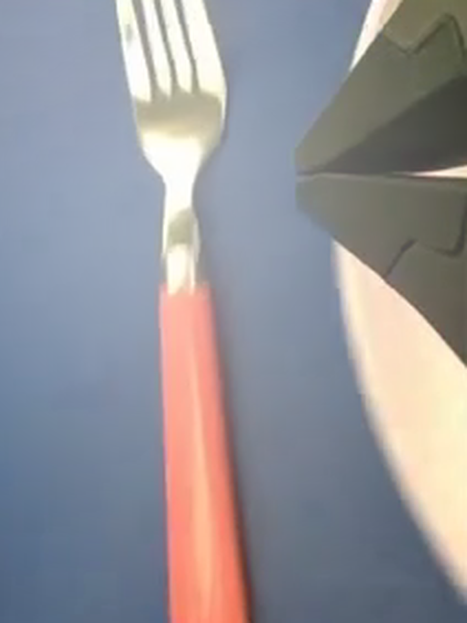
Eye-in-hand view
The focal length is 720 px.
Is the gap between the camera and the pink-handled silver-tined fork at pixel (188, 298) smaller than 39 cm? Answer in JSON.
{"answer": true}

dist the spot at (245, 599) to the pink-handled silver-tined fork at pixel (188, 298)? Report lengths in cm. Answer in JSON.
{"answer_cm": 7.6}

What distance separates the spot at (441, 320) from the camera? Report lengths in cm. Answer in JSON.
{"answer_cm": 6.4}

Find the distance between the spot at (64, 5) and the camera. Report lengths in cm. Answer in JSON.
{"answer_cm": 21.4}

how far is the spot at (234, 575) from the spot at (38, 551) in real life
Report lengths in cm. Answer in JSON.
{"answer_cm": 5.7}

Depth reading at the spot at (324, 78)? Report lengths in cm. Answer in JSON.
{"answer_cm": 19.2}

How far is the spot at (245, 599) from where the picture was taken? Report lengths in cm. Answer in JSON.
{"answer_cm": 18.4}

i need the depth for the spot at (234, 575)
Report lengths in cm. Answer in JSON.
{"answer_cm": 17.9}

